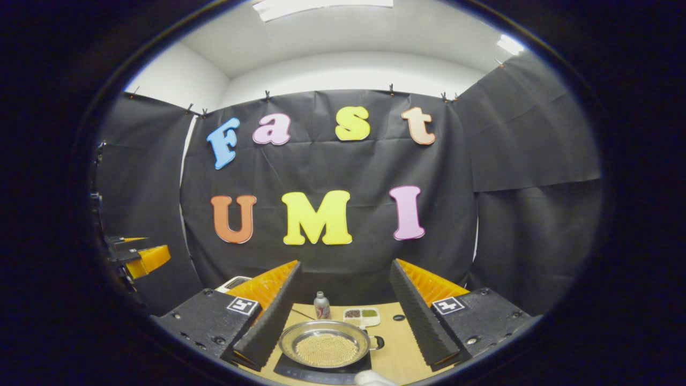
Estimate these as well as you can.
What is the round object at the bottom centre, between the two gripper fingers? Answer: A metal pan holding pale grains
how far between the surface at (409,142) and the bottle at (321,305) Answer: 0.98 metres
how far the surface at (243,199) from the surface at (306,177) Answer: 0.39 metres
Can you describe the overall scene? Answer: A wide fisheye view shows a tabletop workspace enclosed by black cloth, with large colourful letters fixed to the cloth at the back. Two dark gripper fingers with orange parts reach in from the lower left and right. Between them, a round metal pan of small pale grains sits on the table with a few other items behind it.
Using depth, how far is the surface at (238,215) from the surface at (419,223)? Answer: 0.97 metres
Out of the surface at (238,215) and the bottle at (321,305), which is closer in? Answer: the bottle at (321,305)
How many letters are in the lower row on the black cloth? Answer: There are three letters in the lower row.
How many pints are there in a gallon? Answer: Eight pints
